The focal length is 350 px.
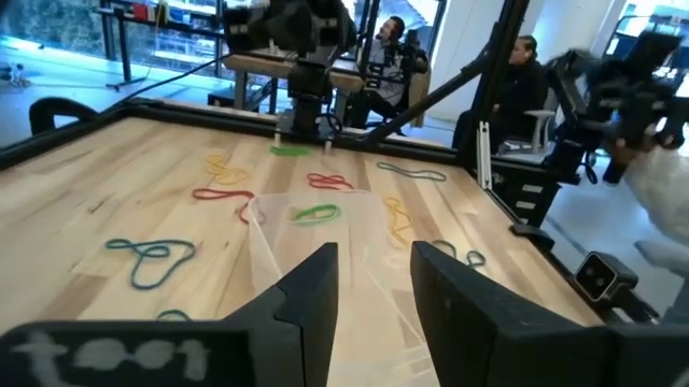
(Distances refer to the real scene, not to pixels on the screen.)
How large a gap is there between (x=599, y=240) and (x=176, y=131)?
2.981 metres

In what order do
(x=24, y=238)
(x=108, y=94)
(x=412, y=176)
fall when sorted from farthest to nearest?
(x=108, y=94), (x=412, y=176), (x=24, y=238)

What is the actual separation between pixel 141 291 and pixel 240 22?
1.293 ft

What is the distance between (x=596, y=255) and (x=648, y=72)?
354mm

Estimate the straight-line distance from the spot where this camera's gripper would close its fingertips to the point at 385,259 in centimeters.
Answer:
31.0

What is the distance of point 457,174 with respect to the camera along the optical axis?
2.458 feet

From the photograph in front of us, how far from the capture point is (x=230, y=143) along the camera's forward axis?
0.676 metres

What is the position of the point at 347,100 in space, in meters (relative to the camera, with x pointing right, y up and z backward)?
(0.002, 0.609, -2.194)

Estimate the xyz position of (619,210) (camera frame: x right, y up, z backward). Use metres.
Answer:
(2.572, -0.123, -3.253)

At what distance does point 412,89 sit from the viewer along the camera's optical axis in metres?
2.084

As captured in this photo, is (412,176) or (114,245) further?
(412,176)

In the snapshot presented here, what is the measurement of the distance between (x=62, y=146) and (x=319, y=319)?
2.096ft

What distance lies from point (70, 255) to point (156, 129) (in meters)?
0.408

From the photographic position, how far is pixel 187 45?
4.025 metres

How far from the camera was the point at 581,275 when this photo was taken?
16.17 inches

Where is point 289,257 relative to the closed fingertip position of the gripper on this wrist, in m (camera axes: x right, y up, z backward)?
(-0.073, -0.047, -0.272)

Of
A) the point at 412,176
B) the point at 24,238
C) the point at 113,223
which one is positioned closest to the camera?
the point at 24,238

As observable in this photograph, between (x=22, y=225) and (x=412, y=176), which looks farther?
(x=412, y=176)

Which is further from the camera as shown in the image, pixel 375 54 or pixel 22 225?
pixel 375 54

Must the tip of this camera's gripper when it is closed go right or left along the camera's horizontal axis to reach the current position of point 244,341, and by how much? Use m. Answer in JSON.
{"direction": "left", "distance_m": 0.020}

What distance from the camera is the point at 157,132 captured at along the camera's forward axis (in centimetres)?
65.5

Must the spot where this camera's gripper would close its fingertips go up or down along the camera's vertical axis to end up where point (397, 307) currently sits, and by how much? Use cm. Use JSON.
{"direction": "down", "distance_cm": 8.9}

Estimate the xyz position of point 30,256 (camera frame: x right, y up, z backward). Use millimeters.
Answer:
(-290, -54, -316)

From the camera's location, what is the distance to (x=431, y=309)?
0.289 ft

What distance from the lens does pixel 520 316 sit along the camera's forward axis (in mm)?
61

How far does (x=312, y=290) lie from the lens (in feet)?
0.236

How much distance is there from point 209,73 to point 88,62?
4.977 feet
